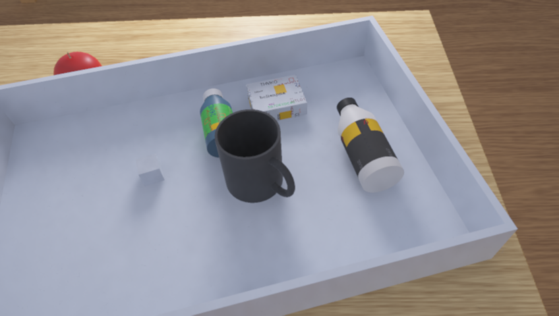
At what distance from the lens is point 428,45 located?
2.439 ft

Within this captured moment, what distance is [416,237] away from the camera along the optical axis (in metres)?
0.513

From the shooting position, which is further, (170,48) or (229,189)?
(170,48)

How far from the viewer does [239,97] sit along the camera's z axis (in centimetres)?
67.4

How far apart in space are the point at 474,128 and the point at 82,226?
567mm

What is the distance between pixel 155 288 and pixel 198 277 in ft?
0.168

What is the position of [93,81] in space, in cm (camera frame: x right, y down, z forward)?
(-28.1, -11.6, 62.9)

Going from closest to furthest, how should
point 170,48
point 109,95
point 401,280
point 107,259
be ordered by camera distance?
point 401,280 < point 107,259 < point 109,95 < point 170,48

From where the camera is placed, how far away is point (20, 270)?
19.95 inches

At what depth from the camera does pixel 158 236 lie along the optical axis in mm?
528

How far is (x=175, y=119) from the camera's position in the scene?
65.0 centimetres

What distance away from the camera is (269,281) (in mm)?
487

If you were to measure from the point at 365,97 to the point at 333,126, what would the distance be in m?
0.080

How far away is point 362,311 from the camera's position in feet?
1.527

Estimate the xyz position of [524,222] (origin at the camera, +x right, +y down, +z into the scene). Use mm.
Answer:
(763, 202, 1297)

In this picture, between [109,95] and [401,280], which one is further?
[109,95]

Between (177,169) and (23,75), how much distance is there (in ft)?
1.231

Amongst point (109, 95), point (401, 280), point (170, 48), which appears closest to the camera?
point (401, 280)

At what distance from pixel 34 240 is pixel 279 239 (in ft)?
1.023

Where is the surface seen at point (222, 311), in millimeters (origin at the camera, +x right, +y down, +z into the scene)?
(-56, 151, 408)

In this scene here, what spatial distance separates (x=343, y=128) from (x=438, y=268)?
21.3 cm

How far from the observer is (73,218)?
21.60 inches

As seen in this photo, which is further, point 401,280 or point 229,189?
point 229,189
